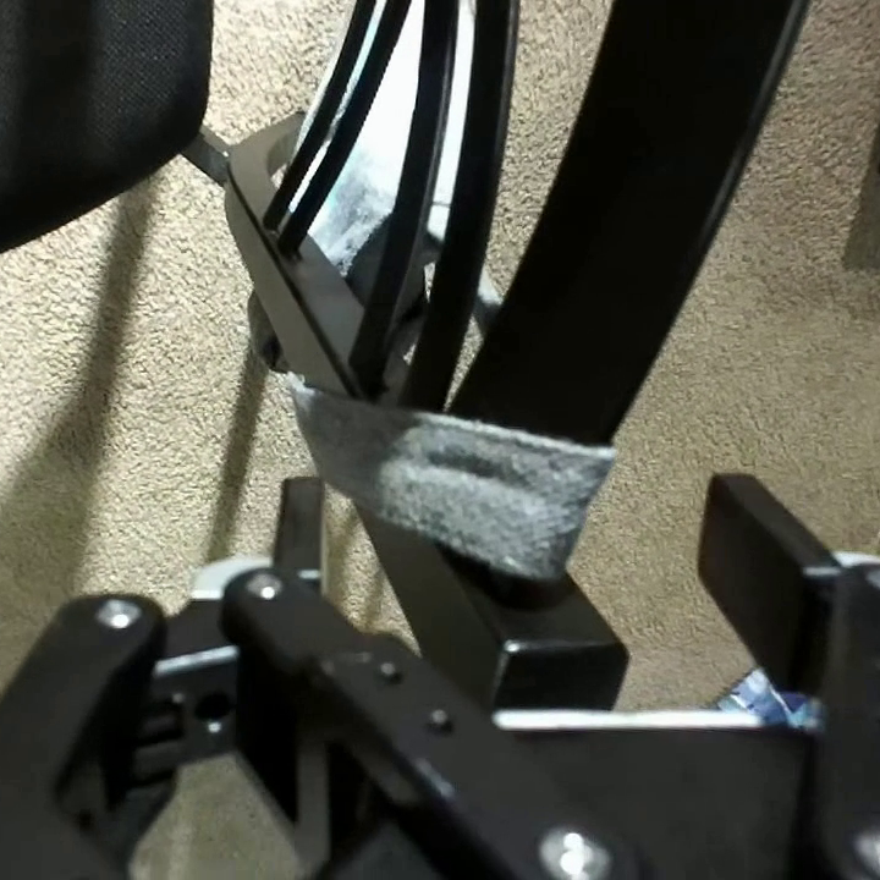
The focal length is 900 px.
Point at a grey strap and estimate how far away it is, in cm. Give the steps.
Location: (480, 484)
Endpoints: (425, 535), (452, 417)
Size in pixels = sqrt((452 - 425)^2 + (535 - 417)^2) = 121 px
Actual size ≈ 2.4 cm
Depth = focal length * actual size / size in pixels = 900 * 2.4 / 121 = 17.9 cm
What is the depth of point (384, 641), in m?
0.100
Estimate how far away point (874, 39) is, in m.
0.954
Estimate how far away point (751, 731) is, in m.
0.095
